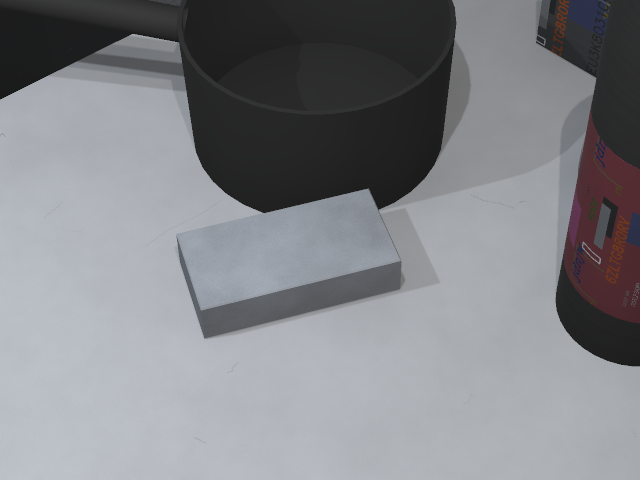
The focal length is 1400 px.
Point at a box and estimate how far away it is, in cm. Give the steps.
Position in the image: (288, 262)
Edge pixels: (188, 286), (390, 236)
Apparent size = √((390 − 188)² + (286 − 236)²) = 208 px
True size ≈ 12.2 cm
Distance from the camera = focal length × true size / apparent size = 1400 × 12.2 / 208 = 82.1 cm
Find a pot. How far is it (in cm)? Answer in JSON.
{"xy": [303, 76], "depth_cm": 95.2}
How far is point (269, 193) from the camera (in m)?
0.860
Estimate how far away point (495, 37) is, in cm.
98.2
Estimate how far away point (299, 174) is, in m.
0.839
